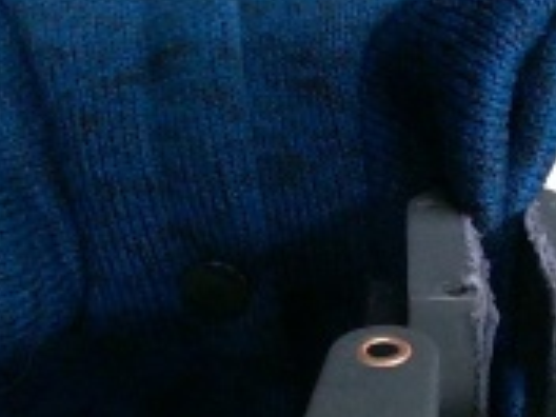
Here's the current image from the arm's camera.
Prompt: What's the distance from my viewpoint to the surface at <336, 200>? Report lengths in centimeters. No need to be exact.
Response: 12

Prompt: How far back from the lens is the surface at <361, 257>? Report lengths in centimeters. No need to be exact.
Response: 12

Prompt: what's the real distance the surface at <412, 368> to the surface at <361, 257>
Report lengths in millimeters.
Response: 55

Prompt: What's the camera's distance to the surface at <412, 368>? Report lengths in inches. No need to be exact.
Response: 3

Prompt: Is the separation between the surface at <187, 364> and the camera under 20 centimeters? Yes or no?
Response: yes

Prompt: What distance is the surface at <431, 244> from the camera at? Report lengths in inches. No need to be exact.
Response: 4

